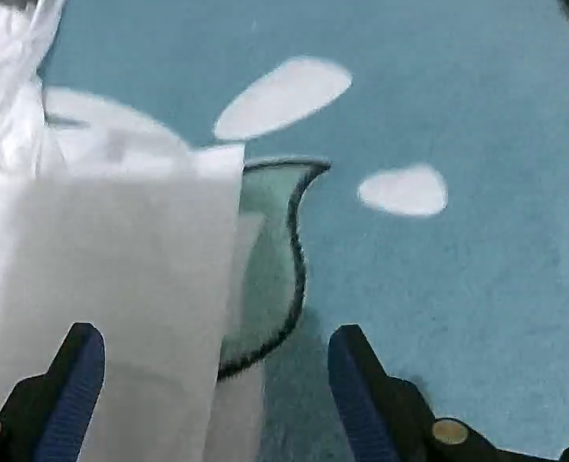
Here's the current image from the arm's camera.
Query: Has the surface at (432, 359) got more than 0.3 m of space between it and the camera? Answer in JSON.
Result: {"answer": false}
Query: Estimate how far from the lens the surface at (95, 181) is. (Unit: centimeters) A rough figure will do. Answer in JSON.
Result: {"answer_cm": 18}
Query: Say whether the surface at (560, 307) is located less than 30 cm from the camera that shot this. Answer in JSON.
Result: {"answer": true}
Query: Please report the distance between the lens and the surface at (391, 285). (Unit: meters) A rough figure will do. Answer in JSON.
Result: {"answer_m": 0.16}
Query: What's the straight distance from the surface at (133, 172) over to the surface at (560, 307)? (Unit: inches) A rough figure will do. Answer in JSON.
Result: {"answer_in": 7}
